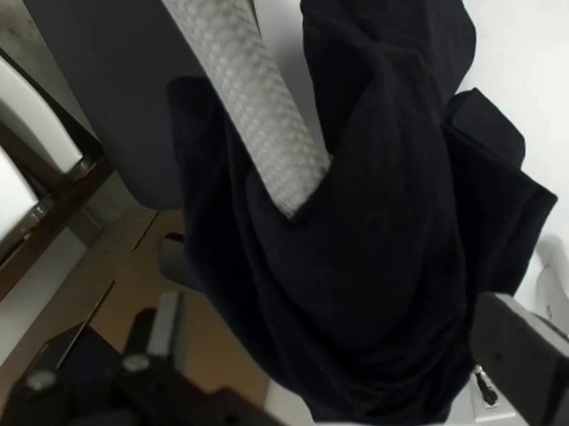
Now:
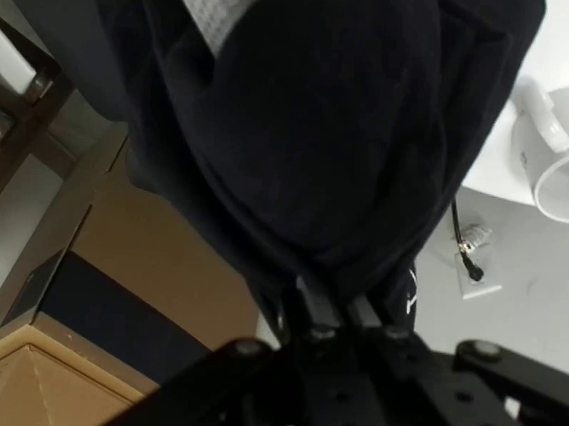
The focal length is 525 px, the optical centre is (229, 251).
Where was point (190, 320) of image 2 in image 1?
hidden
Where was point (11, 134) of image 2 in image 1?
[52, 211]
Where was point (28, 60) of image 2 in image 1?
[77, 144]
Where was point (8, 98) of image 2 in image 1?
[53, 176]
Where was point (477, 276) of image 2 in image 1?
[491, 400]
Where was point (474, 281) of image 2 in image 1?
[487, 405]
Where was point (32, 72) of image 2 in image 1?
[79, 155]
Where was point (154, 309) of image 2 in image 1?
hidden
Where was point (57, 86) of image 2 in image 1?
[99, 167]
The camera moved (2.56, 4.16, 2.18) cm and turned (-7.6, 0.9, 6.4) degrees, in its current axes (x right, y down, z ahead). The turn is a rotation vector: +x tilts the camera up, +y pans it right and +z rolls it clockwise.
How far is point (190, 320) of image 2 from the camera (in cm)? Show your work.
Same point in image 1: hidden, so can't triangulate
Estimated depth ≈ 118.2 cm
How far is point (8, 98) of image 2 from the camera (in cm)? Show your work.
Same point in image 1: (53, 176)
Lens distortion: small
Corrected for the turn = (53, 176) rotated by (7.6, -0.9, -6.4) degrees = (28, 124)
Shift in y = 124 − 98 = 26 px
Pixels from centre = 124 − 251 = -127 px
Depth = (focal length × move down − pixels from centre × move ahead) ÷ shift = (525 × 4.16 − (-127) × 2.18) ÷ 26 = (2184 − (-276.86)) ÷ 26 = 2460.86 ÷ 26 = 94.6 cm
